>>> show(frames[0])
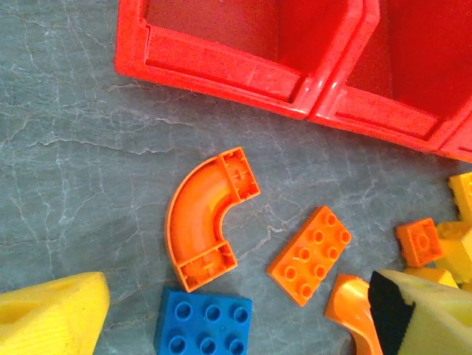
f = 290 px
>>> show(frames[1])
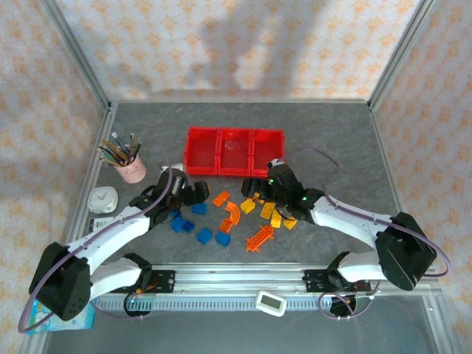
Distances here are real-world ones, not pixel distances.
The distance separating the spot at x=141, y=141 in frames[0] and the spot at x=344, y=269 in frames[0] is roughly 6.7 inches.
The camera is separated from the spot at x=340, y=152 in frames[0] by 9.2 inches.
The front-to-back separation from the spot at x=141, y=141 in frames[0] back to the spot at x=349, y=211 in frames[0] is 1.9 inches.
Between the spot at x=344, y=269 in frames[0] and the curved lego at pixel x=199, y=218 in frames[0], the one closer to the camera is the curved lego at pixel x=199, y=218 in frames[0].
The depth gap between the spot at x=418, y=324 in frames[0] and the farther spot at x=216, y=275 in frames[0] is 3.6 inches.
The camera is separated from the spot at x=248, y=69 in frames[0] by 6.5 inches.
